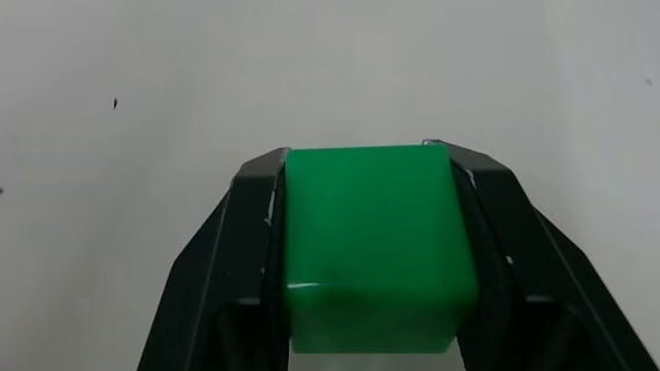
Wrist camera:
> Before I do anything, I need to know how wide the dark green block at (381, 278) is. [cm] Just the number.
2.7
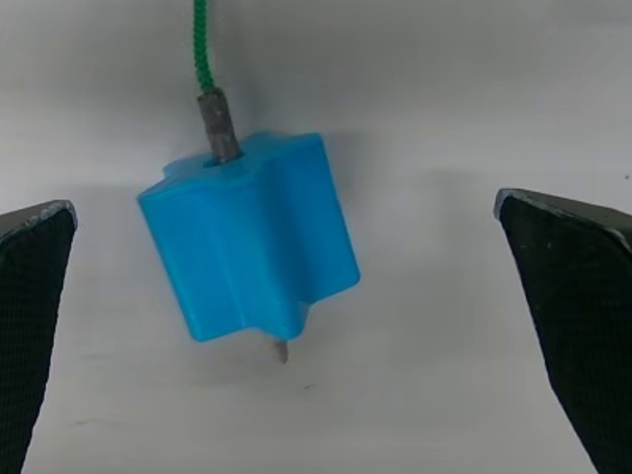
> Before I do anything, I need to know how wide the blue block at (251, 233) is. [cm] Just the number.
3.1
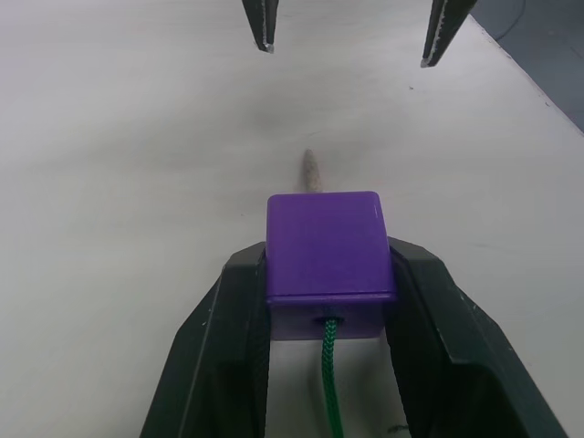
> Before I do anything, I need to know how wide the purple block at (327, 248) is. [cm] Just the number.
2.7
